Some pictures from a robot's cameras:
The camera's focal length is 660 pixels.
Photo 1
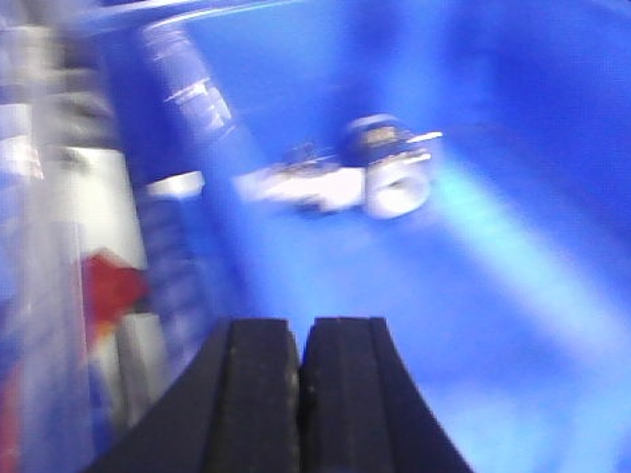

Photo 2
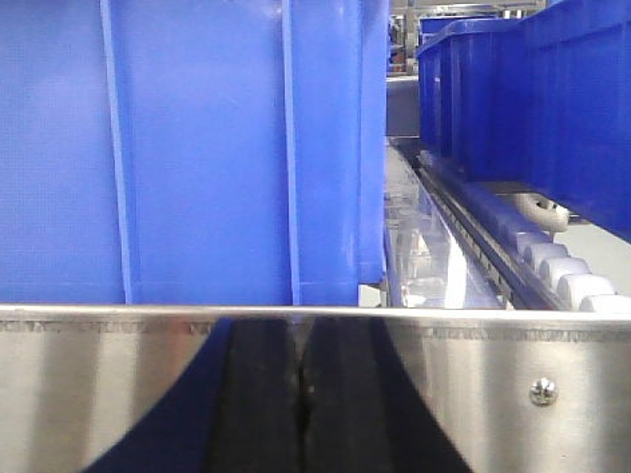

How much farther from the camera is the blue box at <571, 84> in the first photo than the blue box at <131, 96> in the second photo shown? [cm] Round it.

30 cm

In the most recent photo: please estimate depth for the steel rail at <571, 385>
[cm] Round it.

Approx. 25 cm

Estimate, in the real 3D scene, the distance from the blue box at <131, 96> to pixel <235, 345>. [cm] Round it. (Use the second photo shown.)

Approx. 16 cm

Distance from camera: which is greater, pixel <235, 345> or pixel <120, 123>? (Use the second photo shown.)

Pixel <120, 123>

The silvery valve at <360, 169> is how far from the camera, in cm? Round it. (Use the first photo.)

Approx. 54 cm

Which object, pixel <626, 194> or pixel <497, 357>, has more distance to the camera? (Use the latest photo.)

Pixel <626, 194>

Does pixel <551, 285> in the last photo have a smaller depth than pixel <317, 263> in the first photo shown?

Yes

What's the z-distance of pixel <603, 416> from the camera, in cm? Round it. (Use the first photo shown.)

Approx. 24 cm

